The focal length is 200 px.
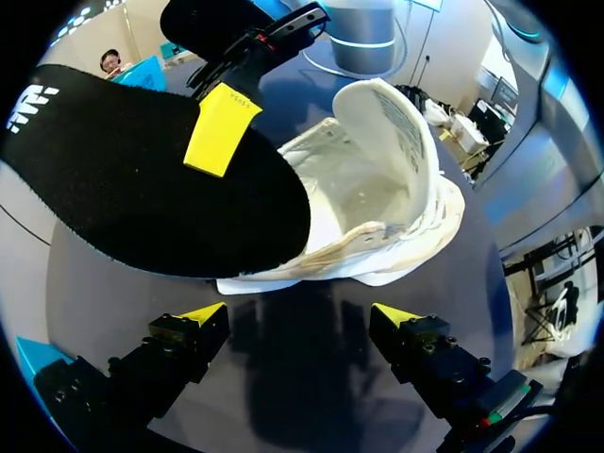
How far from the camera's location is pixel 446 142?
146.8 cm

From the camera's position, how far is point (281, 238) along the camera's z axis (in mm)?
112

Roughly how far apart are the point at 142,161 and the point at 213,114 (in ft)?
0.116

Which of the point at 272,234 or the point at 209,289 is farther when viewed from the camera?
the point at 209,289

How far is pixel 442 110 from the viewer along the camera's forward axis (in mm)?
1444

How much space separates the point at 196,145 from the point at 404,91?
2349 millimetres

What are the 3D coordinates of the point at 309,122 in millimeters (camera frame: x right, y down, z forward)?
(14, -179, 293)

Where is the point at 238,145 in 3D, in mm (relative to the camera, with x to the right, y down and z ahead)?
(-31, -43, 91)

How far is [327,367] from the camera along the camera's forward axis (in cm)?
15.8

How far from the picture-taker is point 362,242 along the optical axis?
0.105m

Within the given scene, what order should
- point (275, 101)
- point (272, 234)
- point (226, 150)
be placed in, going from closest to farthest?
point (226, 150)
point (272, 234)
point (275, 101)

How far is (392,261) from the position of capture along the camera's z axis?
152mm

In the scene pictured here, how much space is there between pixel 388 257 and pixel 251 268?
10.9cm

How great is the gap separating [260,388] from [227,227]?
0.541 ft

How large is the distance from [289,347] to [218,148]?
0.173 m

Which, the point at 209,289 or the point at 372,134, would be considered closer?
the point at 372,134

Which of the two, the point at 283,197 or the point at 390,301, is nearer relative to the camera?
the point at 283,197

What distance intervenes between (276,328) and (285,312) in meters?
0.018

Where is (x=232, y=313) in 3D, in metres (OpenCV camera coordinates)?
(-0.067, 0.082, 0.177)

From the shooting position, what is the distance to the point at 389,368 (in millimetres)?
154

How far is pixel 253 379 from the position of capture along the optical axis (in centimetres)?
15.1

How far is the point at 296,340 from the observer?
16.9 cm

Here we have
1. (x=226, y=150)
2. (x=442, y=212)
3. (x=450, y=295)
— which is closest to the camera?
(x=226, y=150)
